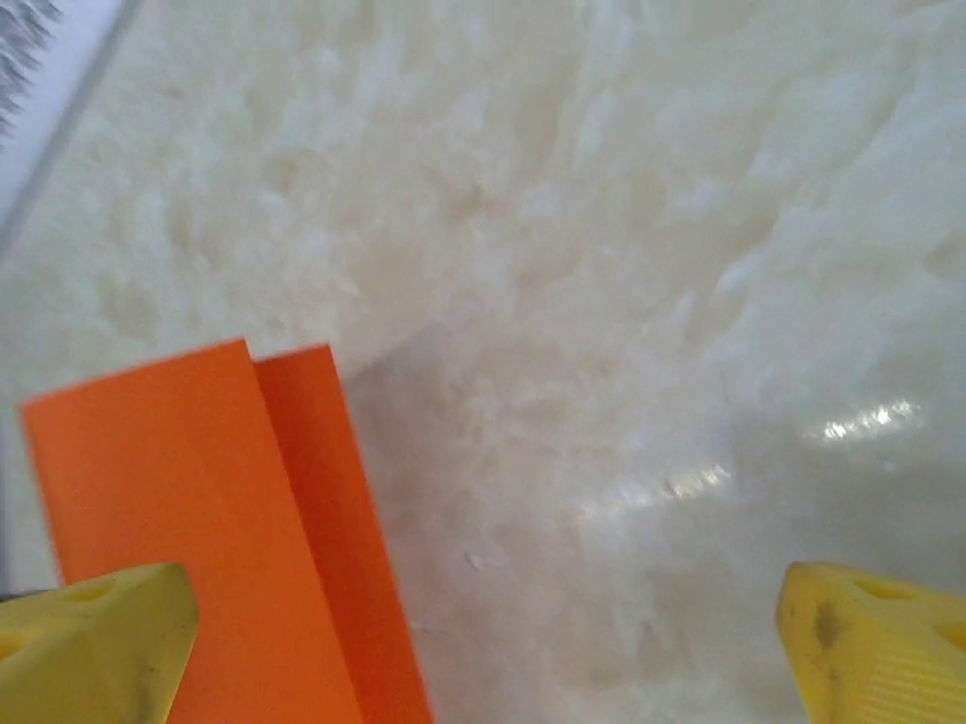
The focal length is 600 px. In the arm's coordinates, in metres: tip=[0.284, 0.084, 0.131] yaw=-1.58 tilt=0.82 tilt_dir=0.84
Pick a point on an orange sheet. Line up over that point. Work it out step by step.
Orange sheet: at (159, 460)
Going straight down, the gripper lands at: (724, 493)
Error right in the image ~ -0.147 m
Error up in the image ~ 0.011 m
Image right, in the arm's axes = (cos(yaw), sin(yaw)) = (cos(-1.58), sin(-1.58)) = (-0.009, -1.000)
Image up, in the arm's axes = (-sin(yaw), cos(yaw)) = (1.000, -0.009)
Move = error right * image right + error up * image up = -0.147 * (-0.009, -1.000) + 0.011 * (1.000, -0.009) = (0.012, 0.147) m
Target = tip + move = (0.284, 0.084) + (0.012, 0.147) = (0.296, 0.231) m
Length of the move = sqrt(0.012**2 + 0.147**2) = 0.147 m
Lined up before moving (within 0.02 m)? 0.147 >= 0.02, so no
